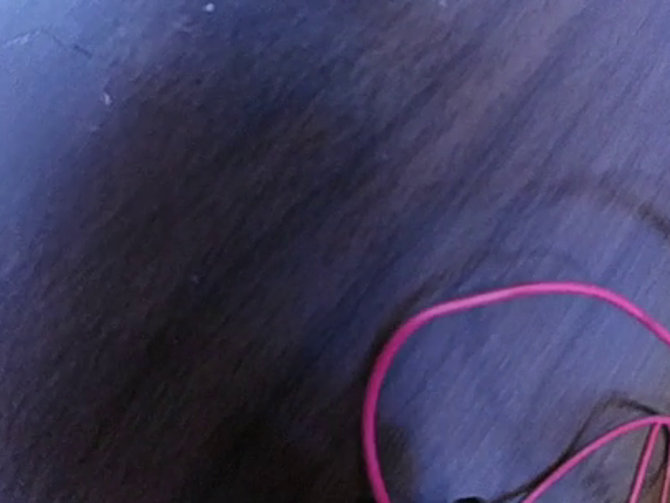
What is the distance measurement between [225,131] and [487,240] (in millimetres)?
45

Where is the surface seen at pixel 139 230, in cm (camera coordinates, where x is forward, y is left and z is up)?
(6.6, 2.4, 0.2)

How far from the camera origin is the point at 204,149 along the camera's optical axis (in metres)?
0.07

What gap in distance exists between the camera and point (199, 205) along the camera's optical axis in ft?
0.22

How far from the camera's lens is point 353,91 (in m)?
0.07

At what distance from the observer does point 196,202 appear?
0.07 meters

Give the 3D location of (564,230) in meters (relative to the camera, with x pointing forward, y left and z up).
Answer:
(0.096, -0.041, 0.004)

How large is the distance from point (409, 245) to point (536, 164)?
27 mm

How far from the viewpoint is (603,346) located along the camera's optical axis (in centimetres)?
10.9

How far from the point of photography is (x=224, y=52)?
6.4 centimetres

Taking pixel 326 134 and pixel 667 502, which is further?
pixel 667 502

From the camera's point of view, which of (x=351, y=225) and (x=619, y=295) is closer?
(x=351, y=225)

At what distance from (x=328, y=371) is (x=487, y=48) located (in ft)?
0.18

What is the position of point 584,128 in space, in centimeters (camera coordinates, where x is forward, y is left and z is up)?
(9.1, -4.4, 2.2)

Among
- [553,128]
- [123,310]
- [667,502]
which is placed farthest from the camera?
[667,502]

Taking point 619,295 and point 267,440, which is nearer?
point 267,440

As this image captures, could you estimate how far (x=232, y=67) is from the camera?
6.5 cm

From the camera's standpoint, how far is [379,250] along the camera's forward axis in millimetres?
81

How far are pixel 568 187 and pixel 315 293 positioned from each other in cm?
5.0

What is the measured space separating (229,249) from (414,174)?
28mm

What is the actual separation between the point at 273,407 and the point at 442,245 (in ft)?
0.12

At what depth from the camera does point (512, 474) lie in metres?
0.11

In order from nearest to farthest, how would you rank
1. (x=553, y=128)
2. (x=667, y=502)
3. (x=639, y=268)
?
(x=553, y=128)
(x=639, y=268)
(x=667, y=502)
